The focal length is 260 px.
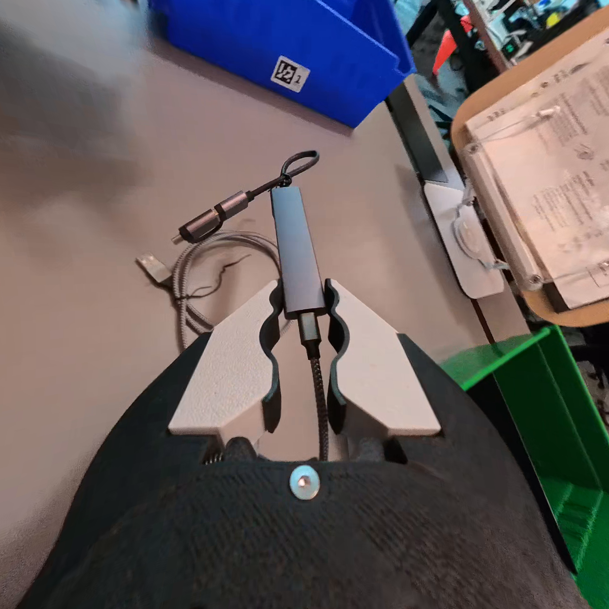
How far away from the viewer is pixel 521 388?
358mm

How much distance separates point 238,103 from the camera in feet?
0.974

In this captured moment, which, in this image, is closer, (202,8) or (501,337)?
(202,8)

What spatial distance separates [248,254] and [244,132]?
153mm

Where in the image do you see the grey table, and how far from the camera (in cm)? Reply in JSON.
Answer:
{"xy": [99, 329], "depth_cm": 17.4}

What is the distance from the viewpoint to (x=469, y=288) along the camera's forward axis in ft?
1.442

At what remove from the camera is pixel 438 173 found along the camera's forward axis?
0.519 metres

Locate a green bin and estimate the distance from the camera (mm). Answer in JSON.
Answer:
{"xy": [543, 412], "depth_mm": 342}

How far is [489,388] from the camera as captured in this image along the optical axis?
26.3 cm

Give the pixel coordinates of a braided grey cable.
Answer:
(318, 389)

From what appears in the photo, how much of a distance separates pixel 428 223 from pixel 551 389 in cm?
29.4

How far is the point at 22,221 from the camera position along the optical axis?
169 mm

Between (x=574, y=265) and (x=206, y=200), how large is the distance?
1.434ft

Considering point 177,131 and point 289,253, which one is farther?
point 177,131

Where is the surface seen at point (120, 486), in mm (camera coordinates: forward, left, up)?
(52, 38, -37)

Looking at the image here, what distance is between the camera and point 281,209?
0.164 meters

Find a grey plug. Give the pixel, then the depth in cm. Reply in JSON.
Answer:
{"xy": [214, 217], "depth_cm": 16.8}

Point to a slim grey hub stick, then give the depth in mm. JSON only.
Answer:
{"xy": [295, 250], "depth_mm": 145}

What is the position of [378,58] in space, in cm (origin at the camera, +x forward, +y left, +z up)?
(30.4, -8.9, 29.3)

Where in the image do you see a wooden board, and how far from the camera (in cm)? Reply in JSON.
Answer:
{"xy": [543, 165], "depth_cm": 32.2}

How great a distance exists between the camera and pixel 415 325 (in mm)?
346

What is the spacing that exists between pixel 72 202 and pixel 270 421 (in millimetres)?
223

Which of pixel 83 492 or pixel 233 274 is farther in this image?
pixel 233 274
